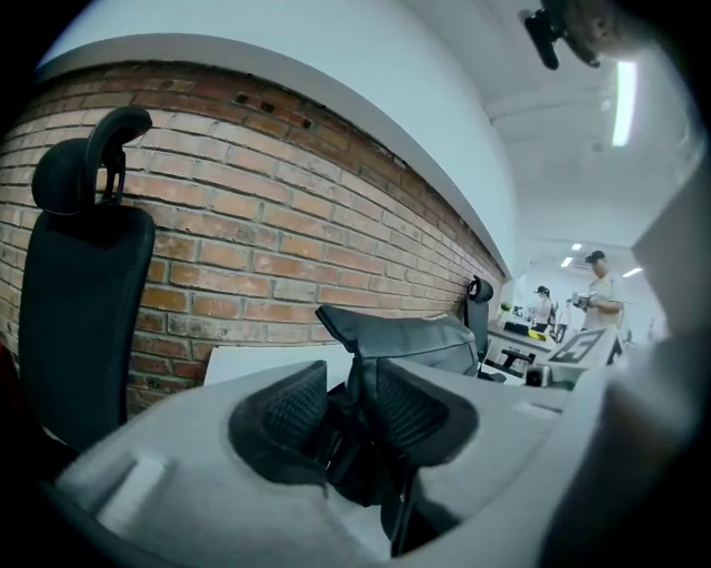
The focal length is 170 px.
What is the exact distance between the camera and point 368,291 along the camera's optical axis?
0.56 m

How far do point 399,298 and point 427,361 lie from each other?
0.51 m

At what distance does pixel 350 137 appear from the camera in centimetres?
43.0

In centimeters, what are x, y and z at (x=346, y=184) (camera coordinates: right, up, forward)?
(-2.6, 28.4, 45.3)

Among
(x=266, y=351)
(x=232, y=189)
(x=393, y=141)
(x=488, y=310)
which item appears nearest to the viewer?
(x=232, y=189)

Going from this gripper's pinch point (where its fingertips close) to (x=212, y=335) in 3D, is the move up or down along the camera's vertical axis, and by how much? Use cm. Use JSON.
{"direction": "down", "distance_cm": 7.5}

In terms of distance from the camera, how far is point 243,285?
0.35 m

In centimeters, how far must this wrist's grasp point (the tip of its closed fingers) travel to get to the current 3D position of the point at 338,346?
43.5

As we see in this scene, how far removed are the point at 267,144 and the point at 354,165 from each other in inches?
10.20

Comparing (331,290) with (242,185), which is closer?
(242,185)

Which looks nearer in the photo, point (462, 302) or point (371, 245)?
point (371, 245)

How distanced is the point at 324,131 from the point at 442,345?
0.58m

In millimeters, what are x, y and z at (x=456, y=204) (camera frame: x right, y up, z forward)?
(492, 372, 701)

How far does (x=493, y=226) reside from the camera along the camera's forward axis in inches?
36.29

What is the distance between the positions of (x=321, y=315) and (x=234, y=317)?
0.33 metres

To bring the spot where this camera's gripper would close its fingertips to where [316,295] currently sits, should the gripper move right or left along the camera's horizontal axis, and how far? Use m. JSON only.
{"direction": "left", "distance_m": 0.115}

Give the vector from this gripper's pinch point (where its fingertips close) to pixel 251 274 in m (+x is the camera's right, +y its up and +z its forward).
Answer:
(-0.247, 0.068, 0.243)

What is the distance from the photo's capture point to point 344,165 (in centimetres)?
44.0

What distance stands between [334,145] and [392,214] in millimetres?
298

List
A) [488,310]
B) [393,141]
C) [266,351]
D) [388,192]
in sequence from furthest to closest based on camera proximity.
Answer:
[488,310]
[388,192]
[393,141]
[266,351]

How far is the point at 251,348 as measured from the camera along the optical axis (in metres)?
0.36

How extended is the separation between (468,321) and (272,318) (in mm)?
1012

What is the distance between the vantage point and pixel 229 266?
12.69 inches

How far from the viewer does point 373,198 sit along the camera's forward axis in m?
0.52

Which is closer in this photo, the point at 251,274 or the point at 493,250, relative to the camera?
the point at 251,274

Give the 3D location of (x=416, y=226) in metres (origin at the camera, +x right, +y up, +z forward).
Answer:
(0.254, 0.226, 0.655)

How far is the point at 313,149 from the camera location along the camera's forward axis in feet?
1.25
